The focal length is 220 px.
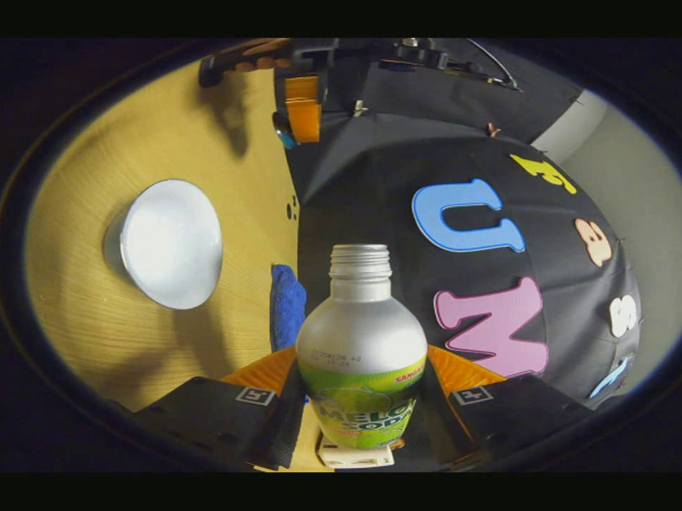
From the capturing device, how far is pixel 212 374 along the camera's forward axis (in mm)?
131

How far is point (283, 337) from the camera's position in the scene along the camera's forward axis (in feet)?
0.962

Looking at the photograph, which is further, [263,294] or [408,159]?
[408,159]

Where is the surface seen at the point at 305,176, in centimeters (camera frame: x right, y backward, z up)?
(-11.8, -63.1, 28.6)

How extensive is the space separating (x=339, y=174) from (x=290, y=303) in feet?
1.515

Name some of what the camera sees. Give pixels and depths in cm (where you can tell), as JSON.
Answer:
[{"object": "green label", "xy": [364, 402], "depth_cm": 7.7}, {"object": "open white-lined teacup", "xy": [170, 243]}]

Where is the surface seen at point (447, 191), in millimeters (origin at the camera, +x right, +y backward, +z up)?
(296, -533, 217)

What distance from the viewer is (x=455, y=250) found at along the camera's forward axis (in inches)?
18.51

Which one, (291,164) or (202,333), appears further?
(291,164)

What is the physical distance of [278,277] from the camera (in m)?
0.348

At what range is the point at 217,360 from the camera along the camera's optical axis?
147 millimetres

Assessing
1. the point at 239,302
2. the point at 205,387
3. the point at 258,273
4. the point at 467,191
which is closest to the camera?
the point at 205,387

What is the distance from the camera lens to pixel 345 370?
0.259 ft

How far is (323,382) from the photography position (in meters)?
0.083

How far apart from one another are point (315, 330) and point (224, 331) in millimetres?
139

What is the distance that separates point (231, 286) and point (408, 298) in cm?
37.4

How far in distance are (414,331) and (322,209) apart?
56.5 cm

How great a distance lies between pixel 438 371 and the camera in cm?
8.6
